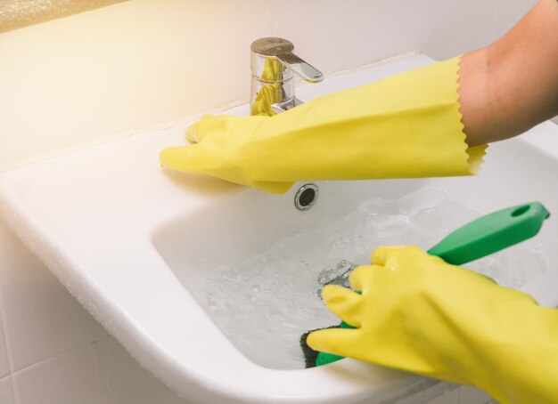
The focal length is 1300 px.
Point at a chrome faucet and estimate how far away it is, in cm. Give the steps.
Pixel: (276, 76)
Edges: (271, 114), (282, 38)
Size in pixels = √((282 − 271)² + (114 − 38)²) = 77 px
Real size ≈ 8.3 cm
Distance = focal length × real size ÷ size in pixels = 1300 × 8.3 ÷ 77 = 140.1 cm
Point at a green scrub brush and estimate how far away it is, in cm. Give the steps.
Pixel: (464, 250)
Edges: (302, 351), (541, 204)
Size in pixels = √((541 − 302)² + (351 − 204)²) = 281 px
Real size ≈ 25.1 cm
Distance = focal length × real size ÷ size in pixels = 1300 × 25.1 ÷ 281 = 116.1 cm
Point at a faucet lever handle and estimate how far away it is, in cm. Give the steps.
Pixel: (283, 57)
Edges: (250, 45), (323, 76)
Size in pixels = √((323 − 250)² + (76 − 45)²) = 79 px
Real size ≈ 8.4 cm
Distance = focal length × real size ÷ size in pixels = 1300 × 8.4 ÷ 79 = 138.2 cm
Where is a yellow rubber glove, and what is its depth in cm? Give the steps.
Pixel: (340, 135)
Edges: (160, 159), (460, 119)
Size in pixels = √((460 − 160)² + (159 − 119)²) = 303 px
Real size ≈ 30.6 cm
Distance = focal length × real size ÷ size in pixels = 1300 × 30.6 ÷ 303 = 131.3 cm
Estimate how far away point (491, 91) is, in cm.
127.2
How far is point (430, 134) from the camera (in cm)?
127.8
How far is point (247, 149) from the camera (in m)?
1.354
